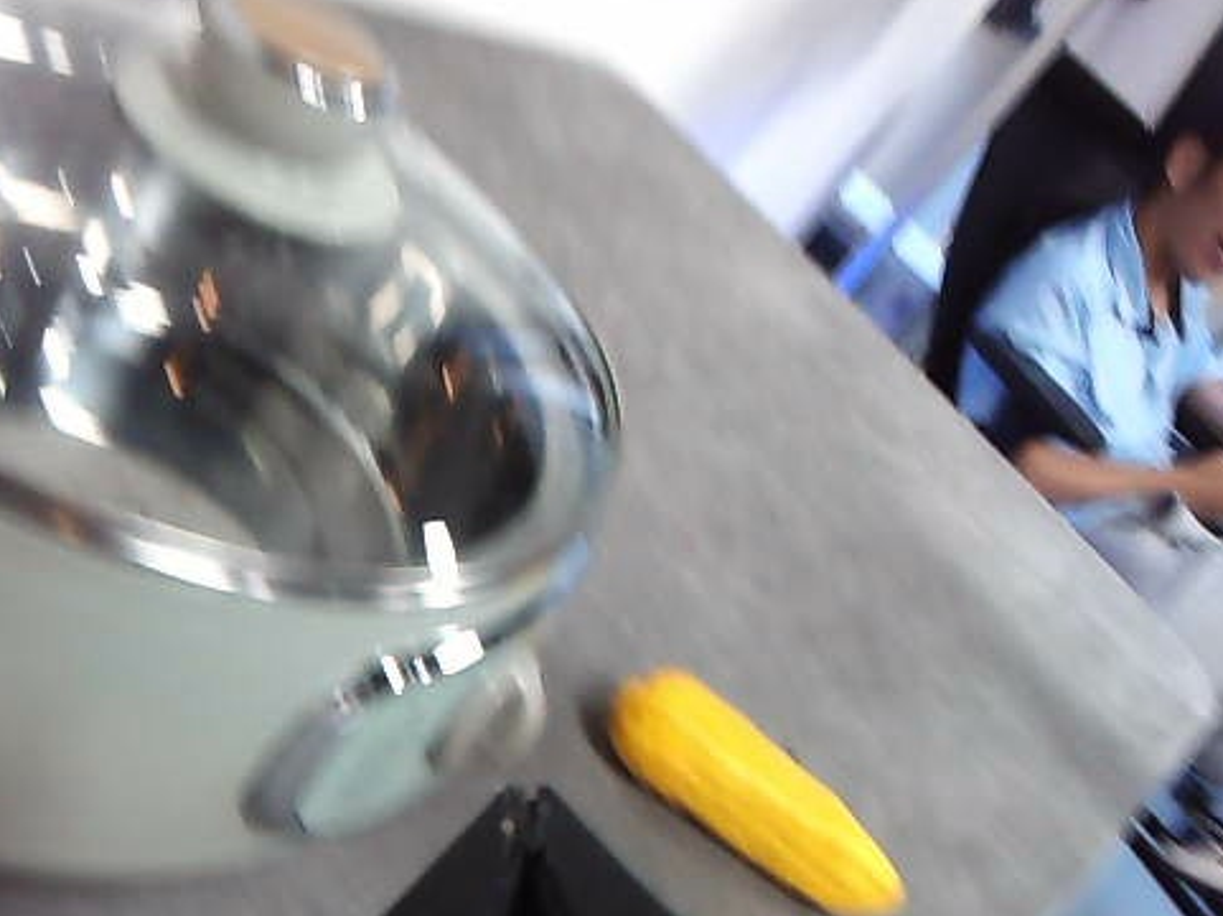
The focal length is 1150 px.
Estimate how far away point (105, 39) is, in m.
0.34
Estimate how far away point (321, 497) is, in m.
0.41
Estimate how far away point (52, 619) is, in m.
0.22
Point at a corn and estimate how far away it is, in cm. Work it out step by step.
Position in the image: (685, 739)
Opposite edges: (621, 689), (892, 911)
Span in the image = sqrt((892 - 621)^2 + (911 - 689)^2) = 350 px
Physical span: about 13.6 cm
Depth = focal length * physical span / span in the image = 1150 * 13.6 / 350 = 44.7 cm
